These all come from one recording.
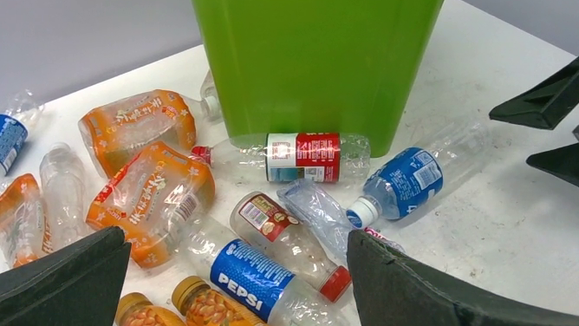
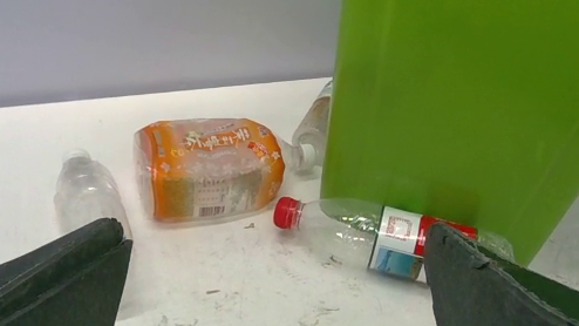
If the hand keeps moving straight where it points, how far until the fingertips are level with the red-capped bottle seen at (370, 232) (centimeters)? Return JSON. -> {"value_cm": 18.0}
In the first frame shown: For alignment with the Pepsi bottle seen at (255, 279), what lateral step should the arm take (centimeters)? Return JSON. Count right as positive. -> {"right_cm": 1.2}
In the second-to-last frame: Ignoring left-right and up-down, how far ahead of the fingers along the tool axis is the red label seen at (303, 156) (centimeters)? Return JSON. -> {"value_cm": 24.4}
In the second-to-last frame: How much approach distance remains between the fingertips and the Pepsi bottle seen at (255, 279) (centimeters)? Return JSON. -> {"value_cm": 8.6}
